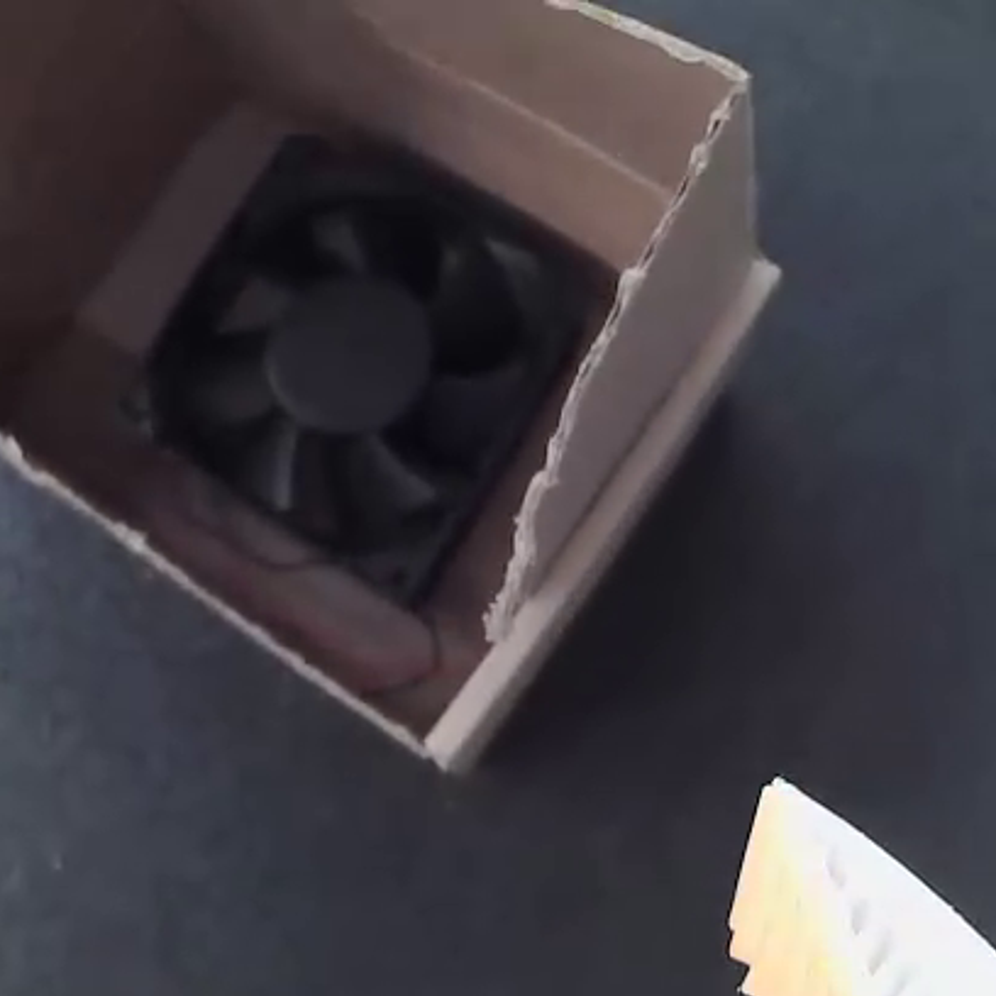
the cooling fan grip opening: 4 inches
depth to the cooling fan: 13 inches
